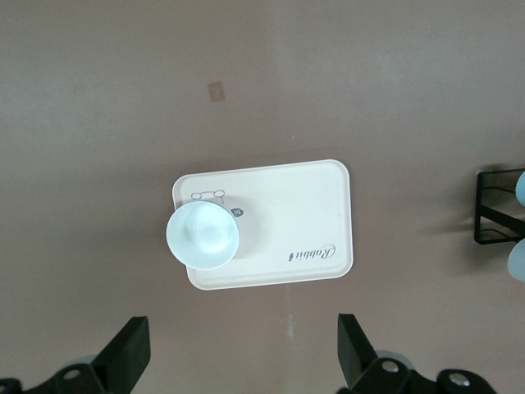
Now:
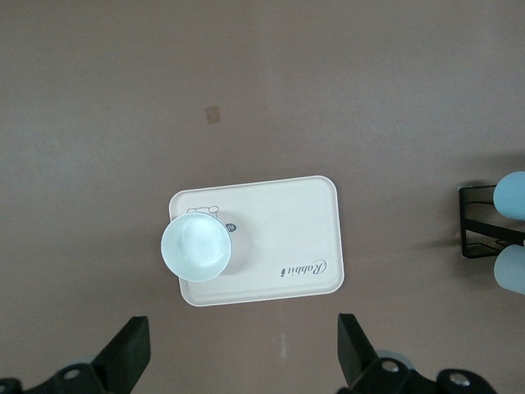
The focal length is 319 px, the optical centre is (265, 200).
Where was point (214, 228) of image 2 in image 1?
[220, 214]
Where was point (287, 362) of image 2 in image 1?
[293, 340]
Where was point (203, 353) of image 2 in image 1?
[211, 332]
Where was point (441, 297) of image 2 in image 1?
[449, 281]
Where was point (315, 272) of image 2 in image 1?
[323, 256]
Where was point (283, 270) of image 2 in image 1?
[291, 255]
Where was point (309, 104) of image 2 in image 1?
[323, 80]
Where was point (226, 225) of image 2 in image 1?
[233, 210]
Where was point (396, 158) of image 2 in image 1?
[414, 141]
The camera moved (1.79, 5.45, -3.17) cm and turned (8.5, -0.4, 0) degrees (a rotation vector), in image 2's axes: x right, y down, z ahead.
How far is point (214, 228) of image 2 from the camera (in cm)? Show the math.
Same point in image 1: (220, 214)
Lens distortion: small
Corrected for the turn = (220, 214) rotated by (-8.5, 0.4, 0) degrees = (221, 262)
Parallax in y = 262 − 228 = 34 px
Pixels from centre = 262 − 200 = 62 px
Depth = (focal length × move down − pixels from centre × move ahead) / parallax = (319 × 5.45 − 62 × (-3.17)) / 34 = (1738.55 − (-196.54)) / 34 = 1935.09 / 34 = 56.9 cm
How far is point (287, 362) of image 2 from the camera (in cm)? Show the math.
Same point in image 1: (293, 340)
Lens distortion: small
Corrected for the turn = (293, 340) rotated by (-8.5, 0.4, 0) degrees = (298, 401)
Parallax in y = 401 − 362 = 39 px
Pixels from centre = 401 − 200 = 201 px
Depth = (focal length × move down − pixels from centre × move ahead) / parallax = (319 × 5.45 − 201 × (-3.17)) / 39 = (1738.55 − (-637.17)) / 39 = 2375.72 / 39 = 60.9 cm
